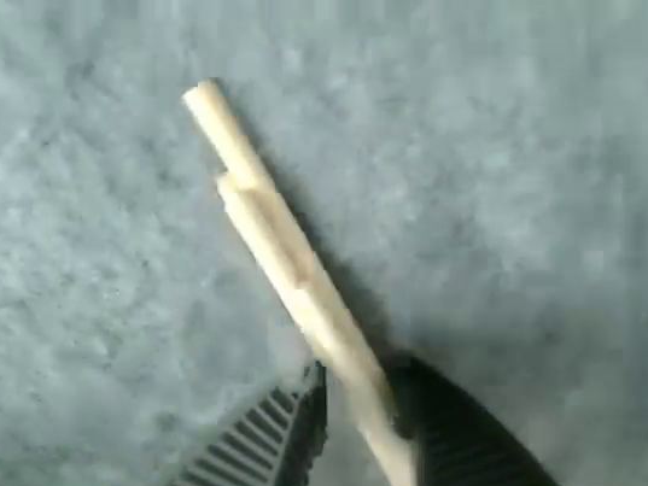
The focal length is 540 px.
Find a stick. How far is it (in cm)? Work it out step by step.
Position in the image: (257, 210)
Edges: (289, 314), (335, 287)
Size in the image = √((335 - 289)² + (314 - 287)²) = 53 px
Real size ≈ 1.1 cm
Depth = focal length · real size / size in the image = 540 · 1.1 / 53 = 11.2 cm
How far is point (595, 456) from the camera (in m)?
0.124
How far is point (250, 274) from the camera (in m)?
0.118
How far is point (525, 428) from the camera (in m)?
0.124
